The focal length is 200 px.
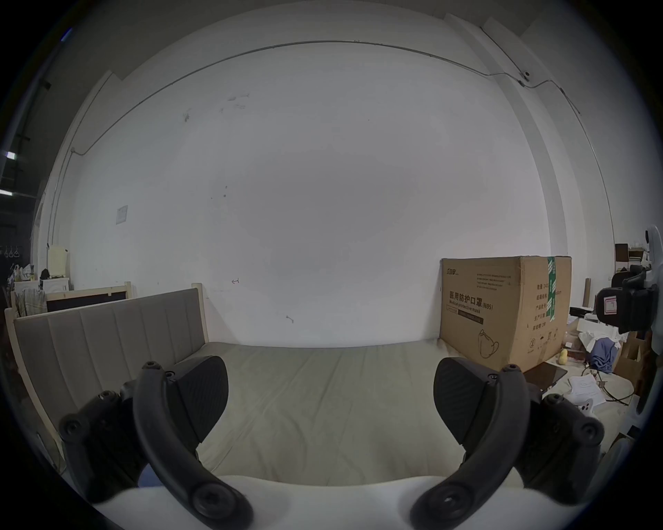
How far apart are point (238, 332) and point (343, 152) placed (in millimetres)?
1300

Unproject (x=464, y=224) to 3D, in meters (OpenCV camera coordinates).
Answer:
(0.872, -0.273, 1.087)

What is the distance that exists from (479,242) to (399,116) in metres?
1.042

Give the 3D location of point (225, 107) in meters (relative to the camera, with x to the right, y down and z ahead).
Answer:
(-0.849, -1.268, 1.074)

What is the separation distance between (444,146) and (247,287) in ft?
5.319

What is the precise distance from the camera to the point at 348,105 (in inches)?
42.66

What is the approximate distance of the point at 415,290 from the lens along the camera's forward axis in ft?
3.603

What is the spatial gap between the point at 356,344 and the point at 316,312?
1.010ft

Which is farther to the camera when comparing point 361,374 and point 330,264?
point 330,264

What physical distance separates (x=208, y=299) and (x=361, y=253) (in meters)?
1.004

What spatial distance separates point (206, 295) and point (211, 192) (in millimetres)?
678

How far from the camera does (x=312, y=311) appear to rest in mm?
1096

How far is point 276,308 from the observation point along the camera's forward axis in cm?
109.6

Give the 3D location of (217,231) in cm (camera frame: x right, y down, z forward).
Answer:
(-71.7, -22.0, 109.0)

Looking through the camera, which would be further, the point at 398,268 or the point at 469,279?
the point at 398,268

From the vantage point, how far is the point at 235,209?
108.9cm

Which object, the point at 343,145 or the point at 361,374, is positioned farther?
the point at 343,145

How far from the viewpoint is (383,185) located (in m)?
1.090

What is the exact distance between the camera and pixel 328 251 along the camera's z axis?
3.596ft

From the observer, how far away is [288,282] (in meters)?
1.096

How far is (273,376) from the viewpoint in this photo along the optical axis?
73.7cm
